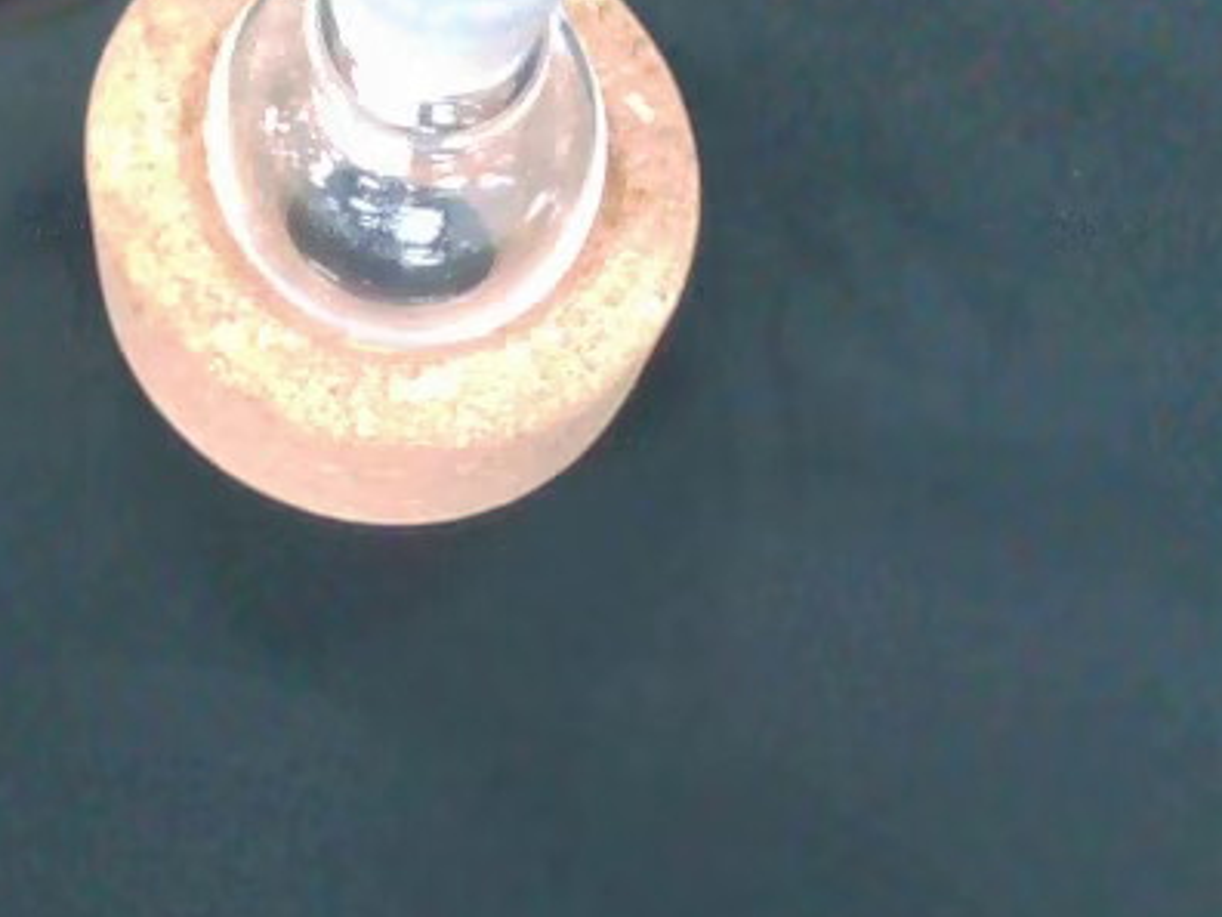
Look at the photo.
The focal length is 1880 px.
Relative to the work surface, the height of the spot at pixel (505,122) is 5 centimeters.
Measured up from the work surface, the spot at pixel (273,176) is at 4 centimeters.
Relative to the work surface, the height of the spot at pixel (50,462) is 0 centimeters.
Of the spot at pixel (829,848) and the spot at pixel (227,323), the spot at pixel (829,848) is lower.
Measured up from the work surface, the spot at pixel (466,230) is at 4 centimeters.
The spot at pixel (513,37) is 6 centimeters above the work surface.
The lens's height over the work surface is 25 centimeters.
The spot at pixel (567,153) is 4 centimeters above the work surface.
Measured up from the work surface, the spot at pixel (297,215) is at 4 centimeters.
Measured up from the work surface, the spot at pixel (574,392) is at 3 centimeters.
